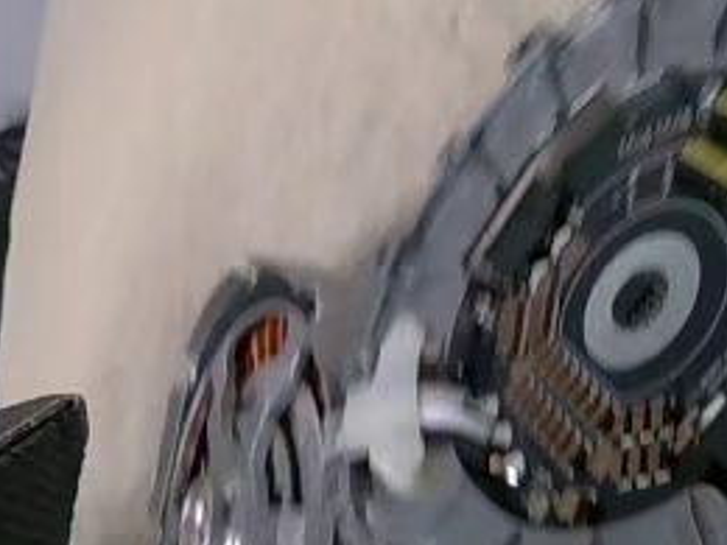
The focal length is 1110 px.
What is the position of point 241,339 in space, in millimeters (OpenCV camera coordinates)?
(-22, 12, 197)

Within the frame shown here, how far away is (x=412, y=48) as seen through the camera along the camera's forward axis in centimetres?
22.7

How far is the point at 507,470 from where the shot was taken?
0.399ft

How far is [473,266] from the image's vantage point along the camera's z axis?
0.460 feet

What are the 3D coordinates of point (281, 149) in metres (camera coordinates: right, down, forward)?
(-0.021, -0.031, 0.281)

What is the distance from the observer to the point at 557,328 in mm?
125

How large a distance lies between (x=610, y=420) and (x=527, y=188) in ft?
0.114

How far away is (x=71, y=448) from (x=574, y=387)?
0.175ft

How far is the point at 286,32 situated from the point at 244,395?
137 mm

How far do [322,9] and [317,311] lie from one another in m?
0.122

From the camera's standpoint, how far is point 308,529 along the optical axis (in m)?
0.151

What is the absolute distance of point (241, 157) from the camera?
1.016ft

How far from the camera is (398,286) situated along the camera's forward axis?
152 mm

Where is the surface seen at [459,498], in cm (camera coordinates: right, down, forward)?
(1.1, 2.6, 12.4)

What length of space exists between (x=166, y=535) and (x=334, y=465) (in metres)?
0.068

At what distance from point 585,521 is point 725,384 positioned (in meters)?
0.021

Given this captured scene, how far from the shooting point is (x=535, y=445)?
0.120 metres

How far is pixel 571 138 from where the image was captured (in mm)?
132
